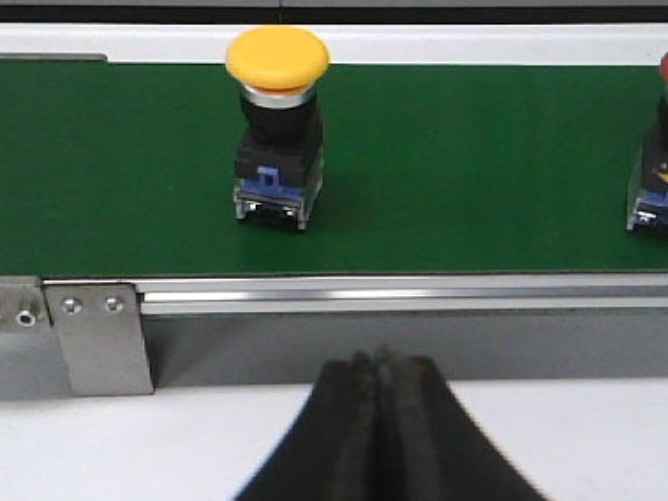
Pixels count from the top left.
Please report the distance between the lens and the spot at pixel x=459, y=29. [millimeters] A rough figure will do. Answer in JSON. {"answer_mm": 605}
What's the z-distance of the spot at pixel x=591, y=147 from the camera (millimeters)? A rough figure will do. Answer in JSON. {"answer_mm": 399}
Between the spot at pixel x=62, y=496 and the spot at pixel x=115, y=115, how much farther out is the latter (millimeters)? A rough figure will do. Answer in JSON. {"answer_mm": 63}
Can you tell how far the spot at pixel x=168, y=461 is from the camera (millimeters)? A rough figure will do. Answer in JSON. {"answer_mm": 359}
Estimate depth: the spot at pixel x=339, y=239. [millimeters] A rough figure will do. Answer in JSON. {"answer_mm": 352}
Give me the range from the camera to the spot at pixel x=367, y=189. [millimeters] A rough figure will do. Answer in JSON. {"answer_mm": 375}
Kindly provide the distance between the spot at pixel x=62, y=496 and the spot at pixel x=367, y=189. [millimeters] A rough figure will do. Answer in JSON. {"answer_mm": 173}
